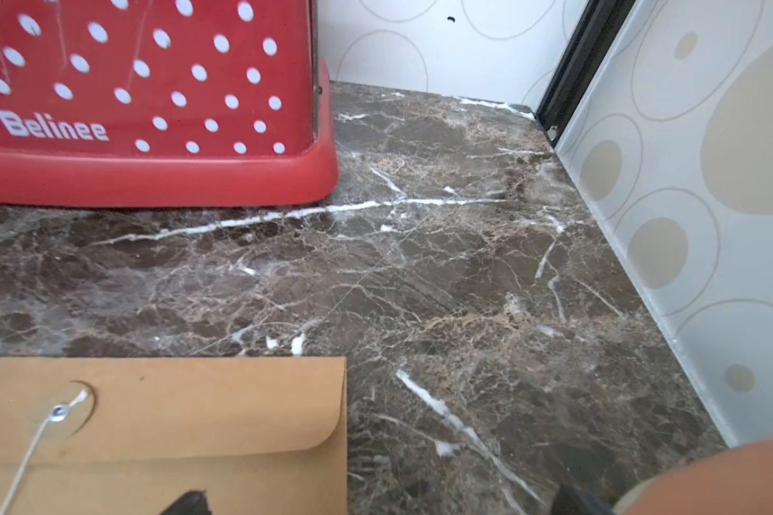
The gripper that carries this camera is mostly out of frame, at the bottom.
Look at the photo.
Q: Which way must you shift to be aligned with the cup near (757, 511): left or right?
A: right
